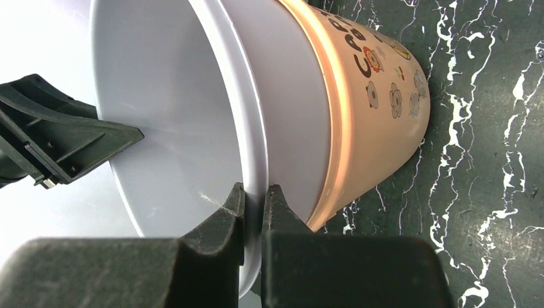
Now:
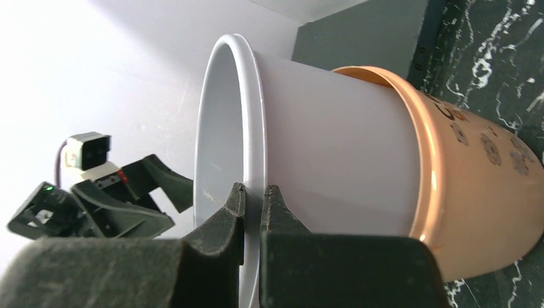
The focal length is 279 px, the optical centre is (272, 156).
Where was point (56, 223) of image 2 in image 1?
out of view
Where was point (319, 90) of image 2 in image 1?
out of view
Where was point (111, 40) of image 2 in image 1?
out of view
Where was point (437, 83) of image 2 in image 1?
out of view
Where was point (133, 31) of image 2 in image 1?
out of view
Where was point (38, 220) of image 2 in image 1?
out of view
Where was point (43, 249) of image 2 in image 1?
on the gripper
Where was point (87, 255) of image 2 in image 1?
on the gripper
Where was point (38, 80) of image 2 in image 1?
out of view
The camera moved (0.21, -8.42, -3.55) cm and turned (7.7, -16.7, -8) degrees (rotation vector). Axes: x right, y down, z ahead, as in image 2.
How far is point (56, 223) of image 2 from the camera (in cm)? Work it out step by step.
Match in image 1: out of view, so can't triangulate
Estimated depth ≈ 35.8 cm
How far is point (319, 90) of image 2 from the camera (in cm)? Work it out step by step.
Match in image 1: out of view, so can't triangulate
Estimated depth ≈ 17.9 cm
